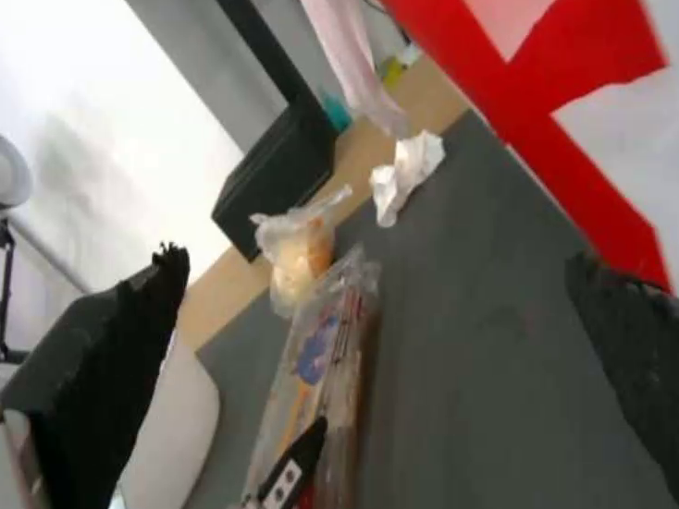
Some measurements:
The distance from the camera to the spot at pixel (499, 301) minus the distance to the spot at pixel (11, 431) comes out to 26 centimetres.
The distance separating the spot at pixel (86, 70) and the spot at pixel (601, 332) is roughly 97 centimetres.
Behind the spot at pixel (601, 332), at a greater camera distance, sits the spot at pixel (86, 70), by 75 centimetres.
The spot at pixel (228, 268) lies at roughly 90 centimetres from the camera.
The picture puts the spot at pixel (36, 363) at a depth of 8 centimetres.
